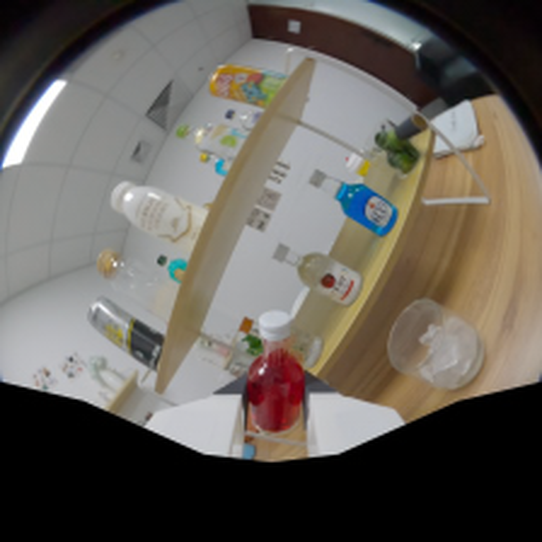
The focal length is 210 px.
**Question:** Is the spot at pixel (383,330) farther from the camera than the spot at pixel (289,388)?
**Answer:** yes

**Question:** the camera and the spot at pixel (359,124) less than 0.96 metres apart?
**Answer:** no

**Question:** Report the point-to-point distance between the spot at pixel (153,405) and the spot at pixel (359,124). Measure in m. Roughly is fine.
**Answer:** 2.91 metres

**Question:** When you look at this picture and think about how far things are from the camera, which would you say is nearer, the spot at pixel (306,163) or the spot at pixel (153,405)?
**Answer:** the spot at pixel (153,405)

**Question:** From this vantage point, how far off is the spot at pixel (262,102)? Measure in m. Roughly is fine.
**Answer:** 0.18 metres

